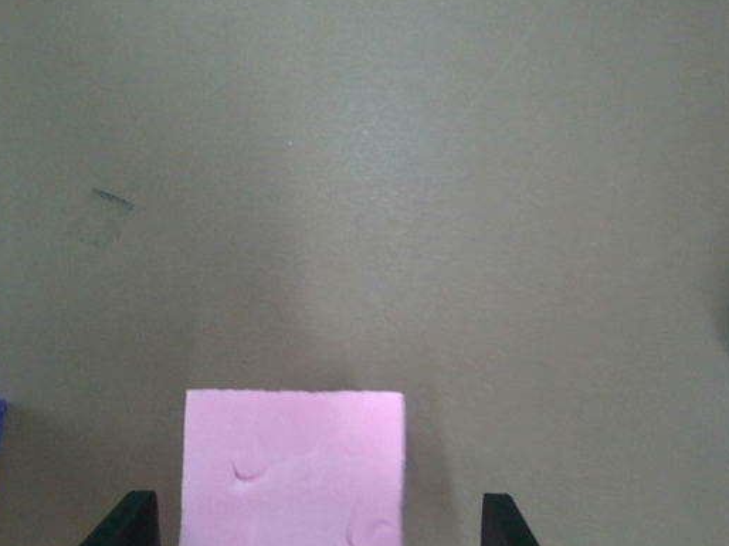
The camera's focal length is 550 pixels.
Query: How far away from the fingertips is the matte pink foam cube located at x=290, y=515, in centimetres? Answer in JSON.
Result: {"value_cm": 3.1}
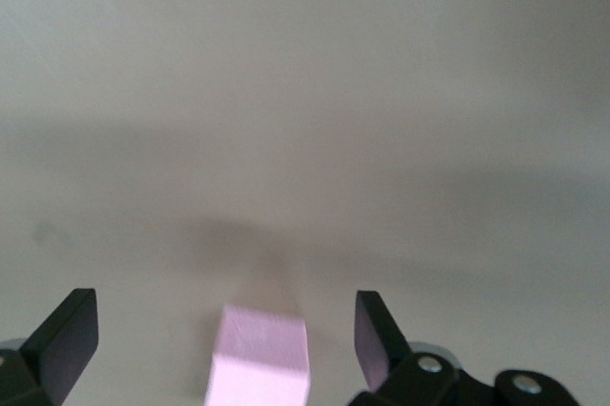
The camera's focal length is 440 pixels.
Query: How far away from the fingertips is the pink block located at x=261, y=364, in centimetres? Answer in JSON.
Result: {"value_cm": 11.8}
